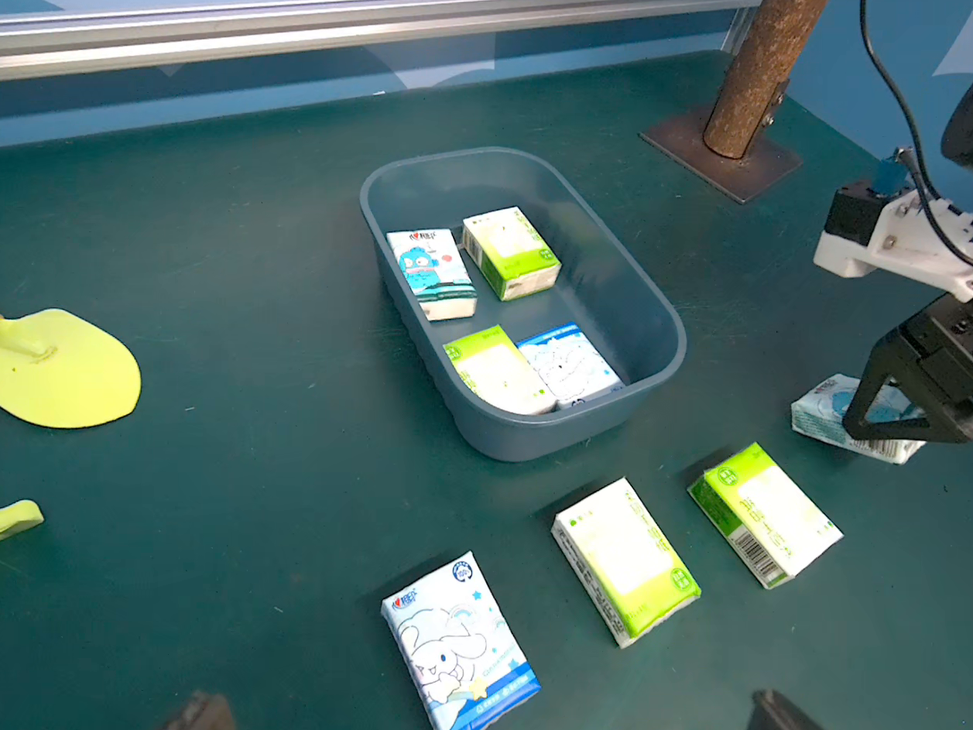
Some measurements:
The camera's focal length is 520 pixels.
Give the vector from the gripper fingertips to the end lime pack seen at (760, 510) in millimeters, in the camera frame with x right, y down, z forward. (161, 10, 215)
